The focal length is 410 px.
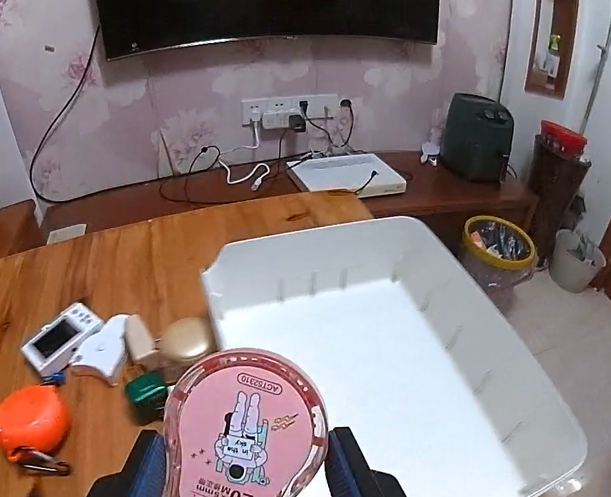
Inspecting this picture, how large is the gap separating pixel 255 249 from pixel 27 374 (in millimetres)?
289

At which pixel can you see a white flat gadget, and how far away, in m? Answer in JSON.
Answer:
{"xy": [108, 352], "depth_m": 0.367}

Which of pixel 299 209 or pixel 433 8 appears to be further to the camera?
pixel 433 8

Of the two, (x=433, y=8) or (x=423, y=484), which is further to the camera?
(x=433, y=8)

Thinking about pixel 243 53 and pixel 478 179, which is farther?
pixel 478 179

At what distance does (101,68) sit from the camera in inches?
41.84

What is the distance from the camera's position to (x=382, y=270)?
480 millimetres

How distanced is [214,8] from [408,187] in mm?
830

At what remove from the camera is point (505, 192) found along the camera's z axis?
1.42m

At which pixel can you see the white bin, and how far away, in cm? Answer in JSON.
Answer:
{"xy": [373, 368], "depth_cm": 39.0}

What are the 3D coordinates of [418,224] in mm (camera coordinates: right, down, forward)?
(126, -30, 444)

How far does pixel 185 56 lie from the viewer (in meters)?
1.14

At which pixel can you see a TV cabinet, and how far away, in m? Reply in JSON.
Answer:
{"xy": [439, 192], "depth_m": 1.340}

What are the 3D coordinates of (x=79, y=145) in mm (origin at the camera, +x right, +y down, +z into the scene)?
(-718, -372, 1173)

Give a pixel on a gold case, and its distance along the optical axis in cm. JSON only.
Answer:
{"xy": [185, 339], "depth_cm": 35.2}

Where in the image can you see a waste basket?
(498, 249)

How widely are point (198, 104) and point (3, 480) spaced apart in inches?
47.45

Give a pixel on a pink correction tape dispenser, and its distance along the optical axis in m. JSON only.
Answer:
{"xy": [244, 454], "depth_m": 0.101}

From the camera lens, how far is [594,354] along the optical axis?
50.63 inches

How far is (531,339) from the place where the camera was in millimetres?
1332

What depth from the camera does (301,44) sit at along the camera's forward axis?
123.7cm

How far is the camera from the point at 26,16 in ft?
2.84

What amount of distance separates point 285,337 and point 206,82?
105.6cm
